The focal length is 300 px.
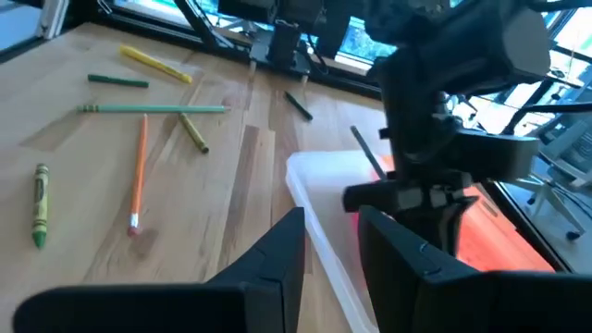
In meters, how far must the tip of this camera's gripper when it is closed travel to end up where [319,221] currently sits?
0.225

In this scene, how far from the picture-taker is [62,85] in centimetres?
37.5

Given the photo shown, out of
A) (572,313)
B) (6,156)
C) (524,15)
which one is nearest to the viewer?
(572,313)

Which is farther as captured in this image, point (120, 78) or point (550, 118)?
point (550, 118)

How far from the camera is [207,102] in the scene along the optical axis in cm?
44.5

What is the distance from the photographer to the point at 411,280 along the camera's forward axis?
6.2 cm

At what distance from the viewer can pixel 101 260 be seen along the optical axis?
229 mm

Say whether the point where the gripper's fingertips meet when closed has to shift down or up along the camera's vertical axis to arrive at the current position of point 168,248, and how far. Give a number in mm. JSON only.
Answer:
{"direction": "down", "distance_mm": 50}

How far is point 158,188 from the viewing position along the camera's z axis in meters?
0.299

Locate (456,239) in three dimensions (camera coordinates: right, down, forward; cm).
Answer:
(14.1, 6.4, 27.0)

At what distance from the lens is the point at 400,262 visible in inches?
2.58

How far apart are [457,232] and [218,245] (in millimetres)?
216

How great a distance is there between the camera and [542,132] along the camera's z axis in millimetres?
1985

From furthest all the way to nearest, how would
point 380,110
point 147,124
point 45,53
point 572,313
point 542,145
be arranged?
point 542,145 → point 380,110 → point 45,53 → point 147,124 → point 572,313

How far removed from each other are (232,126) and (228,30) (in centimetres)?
31.7

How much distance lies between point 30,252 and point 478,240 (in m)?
0.450

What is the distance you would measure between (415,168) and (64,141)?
349 millimetres

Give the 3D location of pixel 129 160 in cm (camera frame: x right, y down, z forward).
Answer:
(-18.2, -0.8, 31.5)

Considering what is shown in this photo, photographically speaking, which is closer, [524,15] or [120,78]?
[524,15]

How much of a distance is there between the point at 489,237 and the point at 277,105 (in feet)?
1.184

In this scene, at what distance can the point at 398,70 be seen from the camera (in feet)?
0.848

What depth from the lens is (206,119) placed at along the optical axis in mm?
412

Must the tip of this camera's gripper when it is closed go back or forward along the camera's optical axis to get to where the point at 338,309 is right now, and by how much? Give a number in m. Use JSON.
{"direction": "forward", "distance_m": 0.149}

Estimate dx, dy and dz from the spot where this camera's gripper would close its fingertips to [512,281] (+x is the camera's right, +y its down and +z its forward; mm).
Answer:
(15, -5, -74)

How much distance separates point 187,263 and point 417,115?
0.755 feet

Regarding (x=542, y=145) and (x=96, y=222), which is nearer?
(x=96, y=222)

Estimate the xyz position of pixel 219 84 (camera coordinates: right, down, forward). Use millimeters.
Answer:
(-135, -139, 497)
